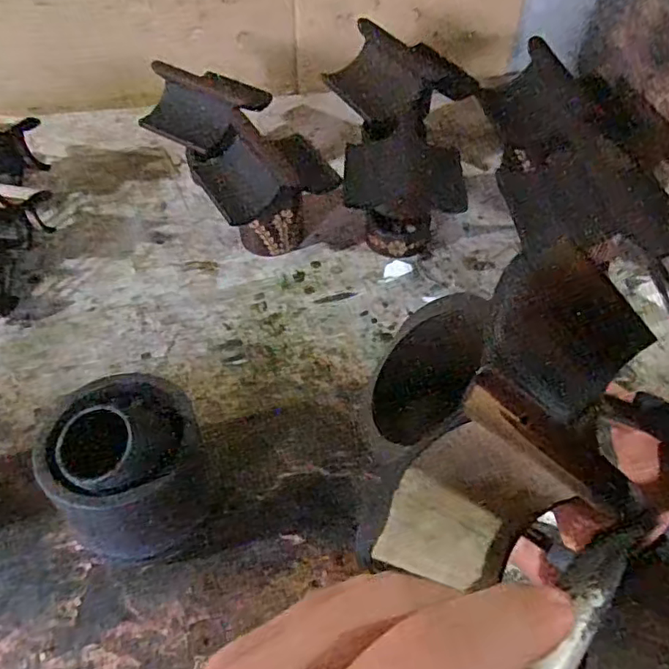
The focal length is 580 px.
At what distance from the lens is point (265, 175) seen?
0.61 metres

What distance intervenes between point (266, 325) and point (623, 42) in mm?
591

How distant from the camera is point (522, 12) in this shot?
0.81m

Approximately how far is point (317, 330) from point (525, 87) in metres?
0.37

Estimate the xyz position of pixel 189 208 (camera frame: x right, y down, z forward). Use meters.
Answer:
(-0.172, -0.150, 0.683)

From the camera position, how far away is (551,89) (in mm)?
634

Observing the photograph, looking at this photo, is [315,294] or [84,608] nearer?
[84,608]

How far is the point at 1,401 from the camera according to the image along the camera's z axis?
0.52 metres

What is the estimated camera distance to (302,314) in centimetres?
59.0

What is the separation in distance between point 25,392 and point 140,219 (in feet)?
0.80

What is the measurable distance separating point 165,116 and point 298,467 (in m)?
0.41

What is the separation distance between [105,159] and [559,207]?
565mm

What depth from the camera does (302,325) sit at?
1.902 ft

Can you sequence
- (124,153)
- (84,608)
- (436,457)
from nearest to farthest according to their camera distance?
(436,457) < (84,608) < (124,153)

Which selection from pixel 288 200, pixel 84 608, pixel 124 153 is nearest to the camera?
pixel 84 608

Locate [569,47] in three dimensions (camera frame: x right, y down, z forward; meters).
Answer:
(0.341, -0.415, 0.833)

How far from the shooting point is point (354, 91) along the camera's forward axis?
2.158ft

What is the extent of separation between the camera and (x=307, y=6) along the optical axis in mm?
754

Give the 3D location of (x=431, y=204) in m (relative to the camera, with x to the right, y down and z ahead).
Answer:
(0.112, -0.150, 0.665)

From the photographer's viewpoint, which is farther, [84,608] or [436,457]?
[84,608]

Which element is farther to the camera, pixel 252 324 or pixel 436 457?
pixel 252 324

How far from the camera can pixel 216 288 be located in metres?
0.61

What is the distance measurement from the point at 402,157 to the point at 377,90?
80 millimetres
